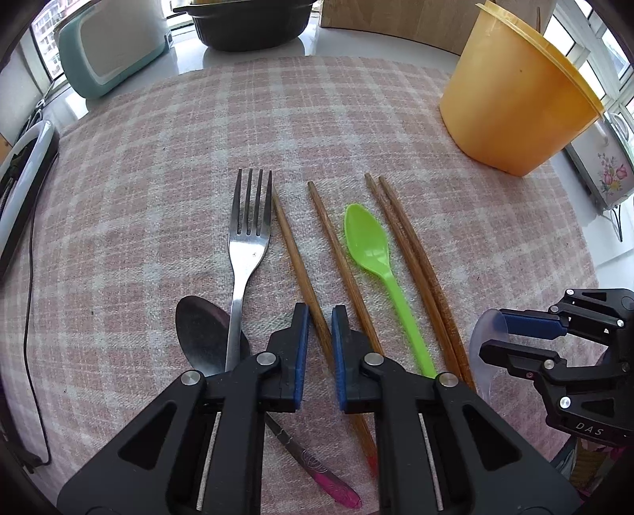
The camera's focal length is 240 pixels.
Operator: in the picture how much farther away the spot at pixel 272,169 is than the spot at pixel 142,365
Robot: About 5.1cm
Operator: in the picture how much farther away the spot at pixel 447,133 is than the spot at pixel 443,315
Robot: About 6.4cm
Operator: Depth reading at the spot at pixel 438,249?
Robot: About 15.0cm
